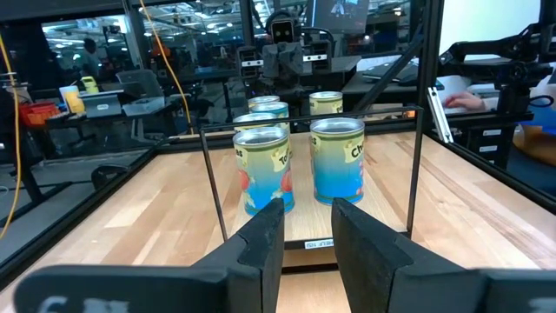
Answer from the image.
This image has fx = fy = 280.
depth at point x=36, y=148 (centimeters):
333.1
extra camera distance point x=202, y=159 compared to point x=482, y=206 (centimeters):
29.3
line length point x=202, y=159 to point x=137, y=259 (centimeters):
35.4
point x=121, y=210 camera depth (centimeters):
49.6
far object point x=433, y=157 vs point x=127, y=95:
point x=127, y=95
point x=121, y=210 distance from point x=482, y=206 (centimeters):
58.5
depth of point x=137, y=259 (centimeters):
37.0
